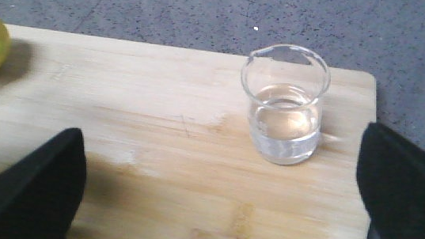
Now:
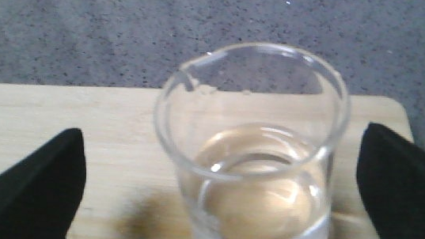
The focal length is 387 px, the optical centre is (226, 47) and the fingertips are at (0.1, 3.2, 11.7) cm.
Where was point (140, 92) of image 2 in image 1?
[213, 54]
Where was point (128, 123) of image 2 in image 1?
[208, 73]
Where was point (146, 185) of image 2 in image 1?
[221, 109]
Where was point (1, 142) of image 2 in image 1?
[136, 78]
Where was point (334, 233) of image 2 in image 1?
[321, 141]
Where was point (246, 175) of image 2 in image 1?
[280, 108]
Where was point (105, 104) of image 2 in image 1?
[193, 60]
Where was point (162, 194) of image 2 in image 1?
[230, 115]
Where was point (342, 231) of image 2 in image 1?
[327, 142]
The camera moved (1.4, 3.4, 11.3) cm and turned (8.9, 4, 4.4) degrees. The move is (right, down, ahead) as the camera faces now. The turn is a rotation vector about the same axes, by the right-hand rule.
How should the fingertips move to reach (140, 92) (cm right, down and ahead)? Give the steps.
Same point in image 1: (213, 54)
Lens distortion: small
With the camera's turn undone = (213, 54) rotated by (-8.9, -4, -4.4) degrees = (188, 117)
Disparity in x = 188 − 140 = 48 px
Pixels from centre = 188 − 226 = -38 px
Depth = (focal length × move right − pixels from centre × move ahead) ÷ disparity = (387 × 1.4 − (-38) × 11.3) ÷ 48 = (541.8 − (-429.4)) ÷ 48 = 971.2 ÷ 48 = 20.2 cm
Right of the camera = (x − centre x) × depth ÷ focal length = (140 − 226) × 20.2 ÷ 387 = -4.5 cm
Down from the camera = (y − centre y) × depth ÷ focal length = (92 − 47) × 20.2 ÷ 387 = 2.3 cm
From the fingertips = (right, down, depth) − fingertips = (-4.5, 2.3, 20.2) − (0.1, 3.2, 11.7) = (-4.6, -0.9, 8.5) cm
If I closed now, would that point be between the fingertips? no
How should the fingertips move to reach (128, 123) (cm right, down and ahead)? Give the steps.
Same point in image 1: (208, 73)
Lens distortion: small
With the camera's turn undone = (208, 73) rotated by (-8.9, -4, -4.4) degrees = (184, 137)
Disparity in x = 184 − 128 = 56 px
Pixels from centre = 184 − 226 = -42 px
Depth = (focal length × move right − pixels from centre × move ahead) ÷ disparity = (387 × 1.4 − (-42) × 11.3) ÷ 56 = (541.8 − (-474.6)) ÷ 56 = 1016.4 ÷ 56 = 18.1 cm
Right of the camera = (x − centre x) × depth ÷ focal length = (128 − 226) × 18.1 ÷ 387 = -4.6 cm
Down from the camera = (y − centre y) × depth ÷ focal length = (123 − 47) × 18.1 ÷ 387 = 3.6 cm
From the fingertips = (right, down, depth) − fingertips = (-4.6, 3.6, 18.1) − (0.1, 3.2, 11.7) = (-4.7, 0.4, 6.4) cm
If I closed now, would that point be between the fingertips? no
